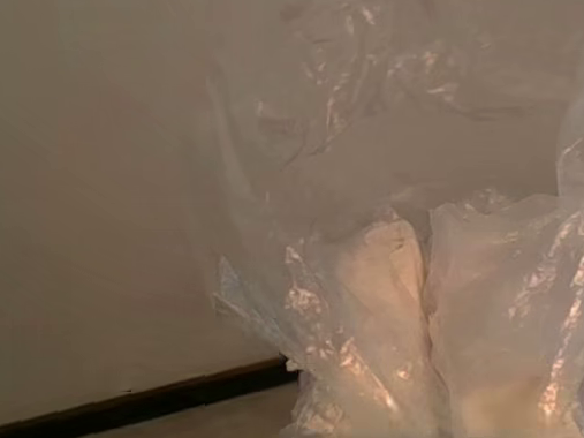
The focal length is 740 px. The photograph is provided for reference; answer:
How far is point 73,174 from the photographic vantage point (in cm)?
64.8

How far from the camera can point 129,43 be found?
564 millimetres

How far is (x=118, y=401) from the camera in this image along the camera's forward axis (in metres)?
0.913

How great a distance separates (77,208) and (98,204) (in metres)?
0.021

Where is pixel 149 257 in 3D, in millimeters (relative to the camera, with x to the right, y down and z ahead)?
(-132, 37, 709)

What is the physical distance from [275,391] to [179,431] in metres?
0.128

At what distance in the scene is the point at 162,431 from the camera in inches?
35.96

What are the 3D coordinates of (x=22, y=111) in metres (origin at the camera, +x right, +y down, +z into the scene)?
(-0.207, -0.081, 0.604)

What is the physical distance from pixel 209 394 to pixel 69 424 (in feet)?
0.558

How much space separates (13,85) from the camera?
1.935 ft

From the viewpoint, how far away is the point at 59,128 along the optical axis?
24.23 inches

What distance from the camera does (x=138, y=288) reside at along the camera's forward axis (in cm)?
73.9

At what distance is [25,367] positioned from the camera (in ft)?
2.742

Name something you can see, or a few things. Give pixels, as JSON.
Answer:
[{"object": "trash bag", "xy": [491, 163]}]

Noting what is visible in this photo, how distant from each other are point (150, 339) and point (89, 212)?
198 mm
